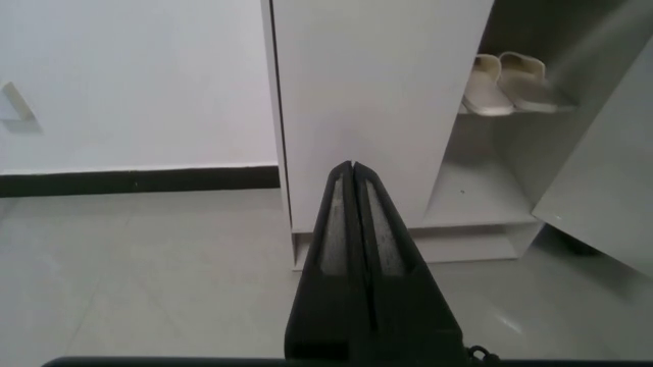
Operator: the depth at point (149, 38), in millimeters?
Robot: 623 mm
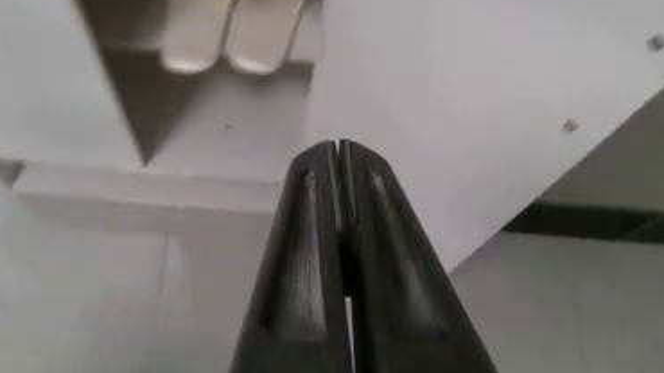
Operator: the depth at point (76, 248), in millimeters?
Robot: 983 mm
